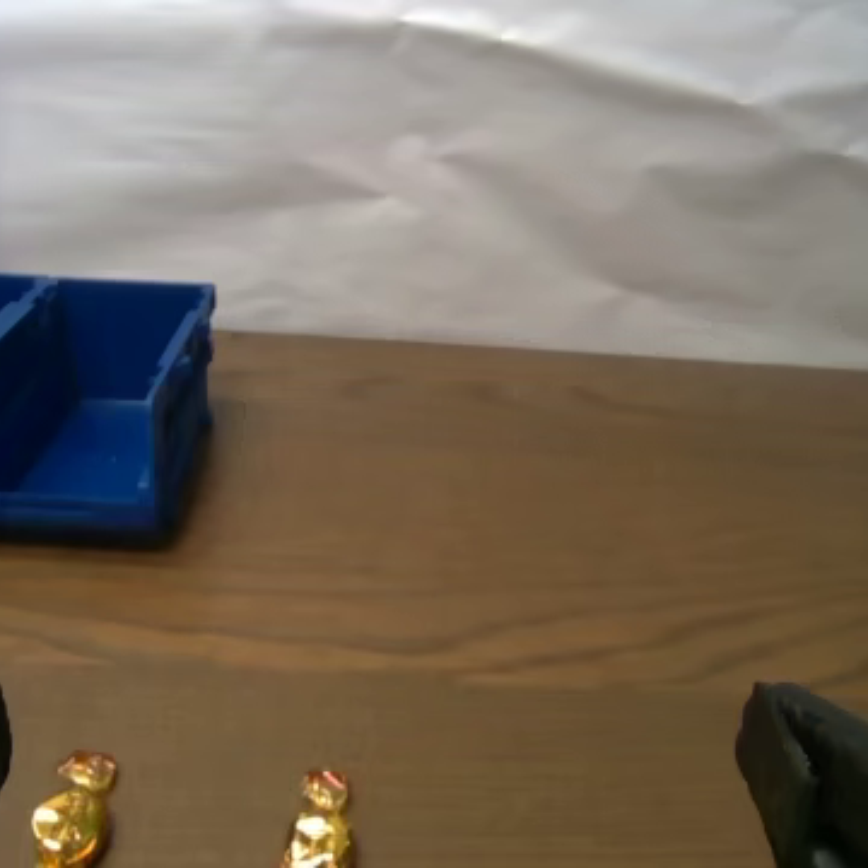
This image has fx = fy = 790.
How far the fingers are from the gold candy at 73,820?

About 19.2 centimeters

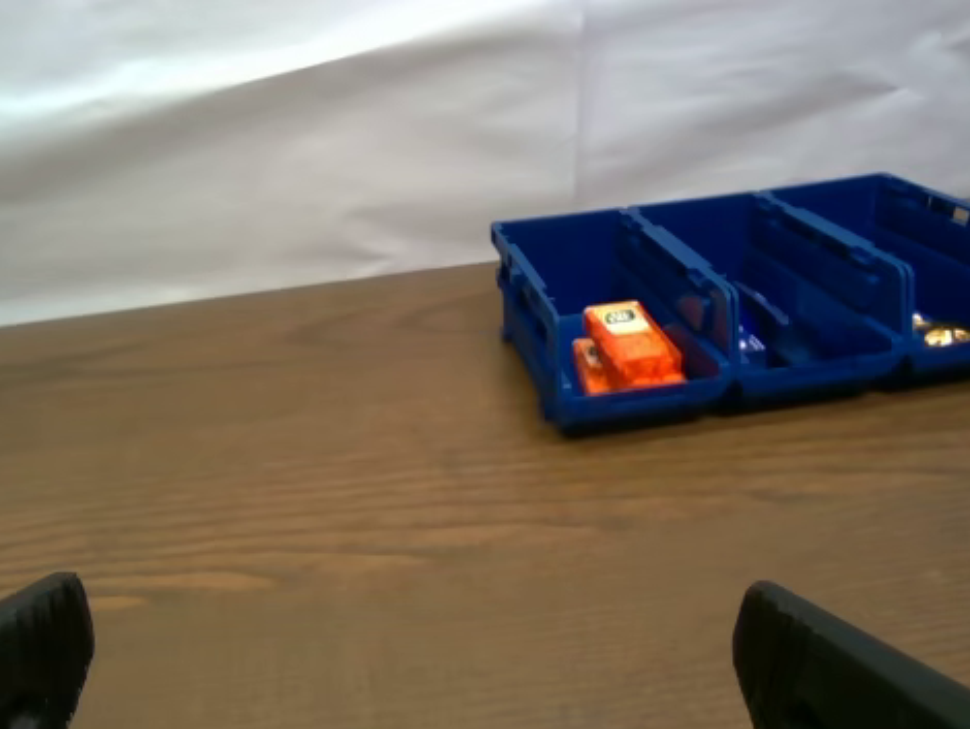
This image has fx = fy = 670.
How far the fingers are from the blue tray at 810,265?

About 43.5 centimeters

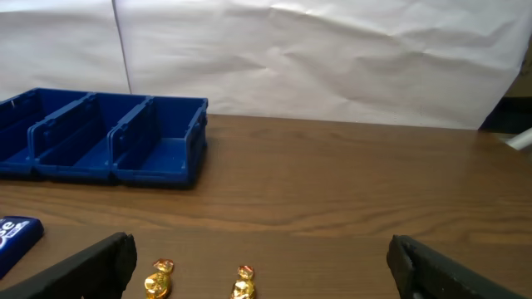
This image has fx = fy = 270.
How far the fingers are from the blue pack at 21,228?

About 30.5 centimeters

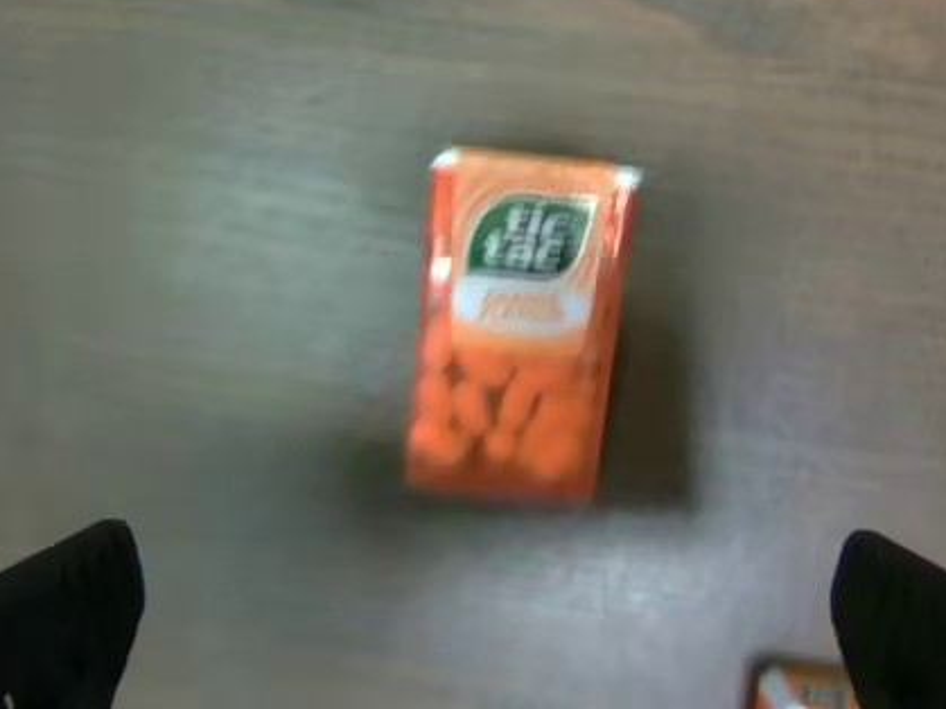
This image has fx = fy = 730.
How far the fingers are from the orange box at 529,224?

About 6.3 centimeters

